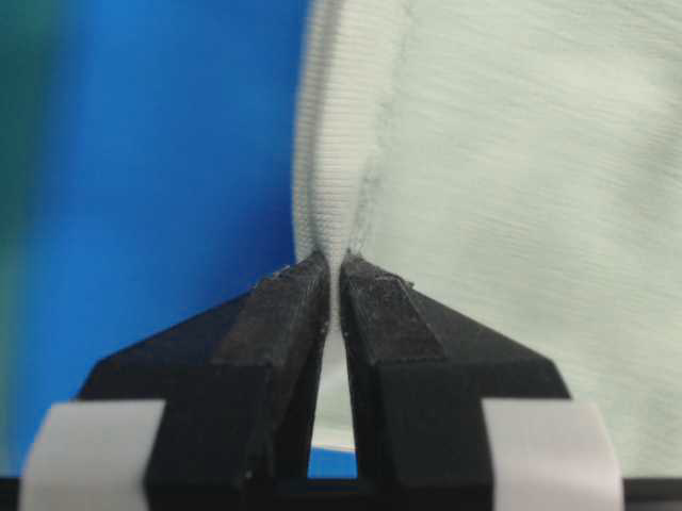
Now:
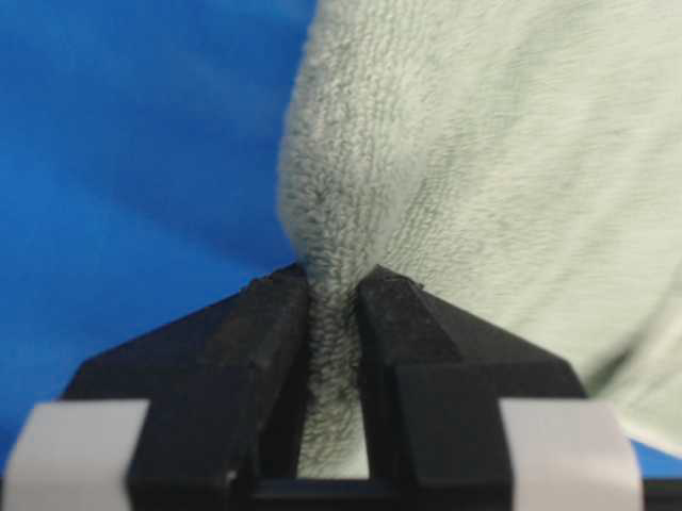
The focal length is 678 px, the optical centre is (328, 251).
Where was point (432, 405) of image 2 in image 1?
on the gripper
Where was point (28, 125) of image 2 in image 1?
out of view
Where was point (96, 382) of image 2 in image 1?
on the gripper
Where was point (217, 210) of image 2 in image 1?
out of view
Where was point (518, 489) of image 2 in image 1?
on the gripper
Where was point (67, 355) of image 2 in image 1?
out of view
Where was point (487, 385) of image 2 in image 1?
on the gripper
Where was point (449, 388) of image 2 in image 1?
on the gripper
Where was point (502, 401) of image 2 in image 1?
on the gripper
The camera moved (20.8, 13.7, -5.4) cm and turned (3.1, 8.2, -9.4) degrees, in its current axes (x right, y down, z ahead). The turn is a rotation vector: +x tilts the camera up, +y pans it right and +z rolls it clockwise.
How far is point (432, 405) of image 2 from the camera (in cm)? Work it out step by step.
In image 1: it moves with the camera, so can't triangulate
Depth ≈ 8.7 cm
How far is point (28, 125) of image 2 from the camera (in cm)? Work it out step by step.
In image 1: out of view, so can't triangulate
Depth ≈ 28.4 cm
